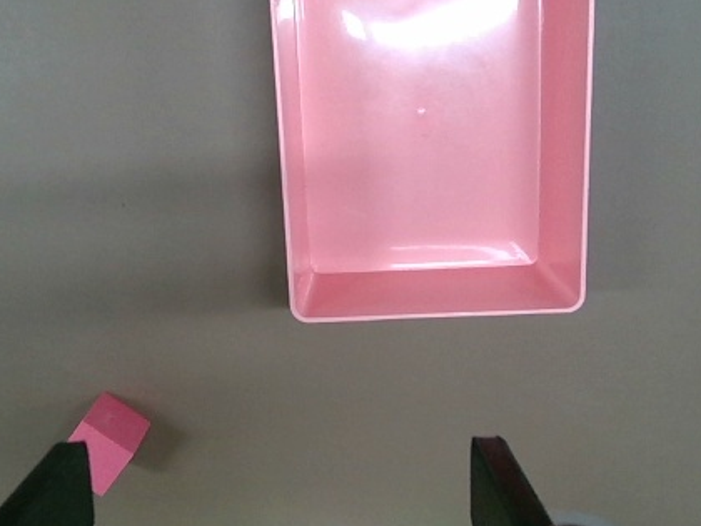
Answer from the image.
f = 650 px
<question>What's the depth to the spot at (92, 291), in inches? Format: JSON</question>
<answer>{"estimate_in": 25.3}</answer>
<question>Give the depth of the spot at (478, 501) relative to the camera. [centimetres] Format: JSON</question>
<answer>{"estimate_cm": 14.8}</answer>
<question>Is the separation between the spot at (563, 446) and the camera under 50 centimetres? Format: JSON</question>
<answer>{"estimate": false}</answer>
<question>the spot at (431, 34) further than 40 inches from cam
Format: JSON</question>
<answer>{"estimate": false}</answer>
